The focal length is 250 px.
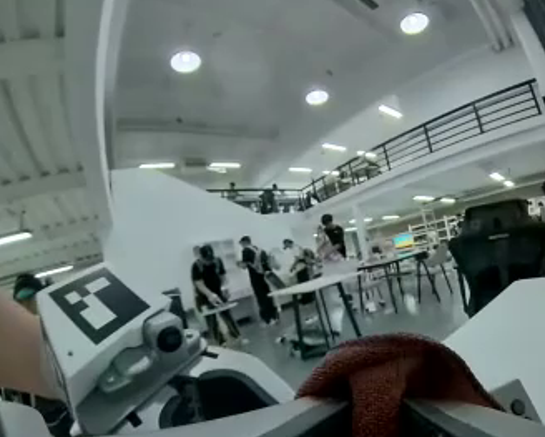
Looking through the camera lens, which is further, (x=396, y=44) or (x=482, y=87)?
(x=396, y=44)

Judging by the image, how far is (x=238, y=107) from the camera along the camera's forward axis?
20.693ft

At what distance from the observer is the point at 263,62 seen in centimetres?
520.0

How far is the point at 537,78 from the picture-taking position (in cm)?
238.9

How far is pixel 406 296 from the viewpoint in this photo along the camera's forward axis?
351.7cm

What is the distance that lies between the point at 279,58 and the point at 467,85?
393.8cm

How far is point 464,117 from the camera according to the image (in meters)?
4.261

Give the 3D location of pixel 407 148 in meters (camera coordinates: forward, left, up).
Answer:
(5.504, -3.115, 1.840)

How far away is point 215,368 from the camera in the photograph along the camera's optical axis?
0.167 metres

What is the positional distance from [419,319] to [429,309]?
33.2 centimetres

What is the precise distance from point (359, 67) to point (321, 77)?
88.2cm

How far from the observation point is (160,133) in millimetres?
6594

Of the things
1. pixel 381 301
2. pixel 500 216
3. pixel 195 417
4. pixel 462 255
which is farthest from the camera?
pixel 381 301

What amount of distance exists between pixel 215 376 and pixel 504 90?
603.0 cm

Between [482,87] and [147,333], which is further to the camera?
[482,87]

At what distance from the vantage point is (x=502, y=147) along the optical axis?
3.490 metres

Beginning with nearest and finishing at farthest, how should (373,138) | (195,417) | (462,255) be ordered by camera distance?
1. (195,417)
2. (462,255)
3. (373,138)

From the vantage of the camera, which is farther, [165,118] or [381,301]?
[165,118]

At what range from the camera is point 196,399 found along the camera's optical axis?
0.156m

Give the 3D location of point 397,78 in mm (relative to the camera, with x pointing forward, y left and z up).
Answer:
(4942, -2484, 3264)

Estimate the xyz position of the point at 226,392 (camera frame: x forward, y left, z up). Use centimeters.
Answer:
(15.7, 4.0, -11.6)

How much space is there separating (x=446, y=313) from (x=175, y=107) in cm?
671.3

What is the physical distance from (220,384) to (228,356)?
0.081ft
